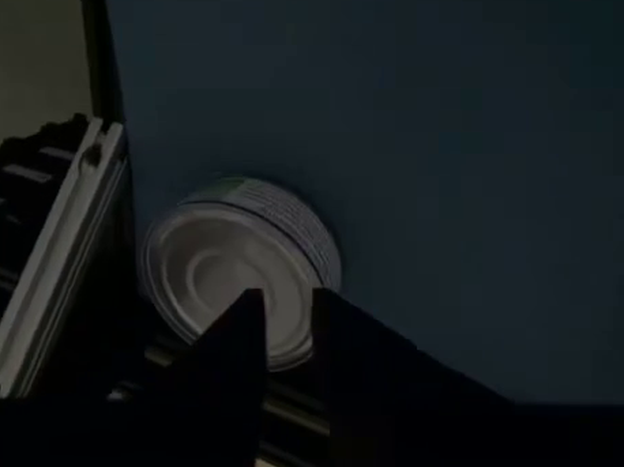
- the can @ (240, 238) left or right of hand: Left.
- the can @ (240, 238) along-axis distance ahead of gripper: 5.6 centimeters.
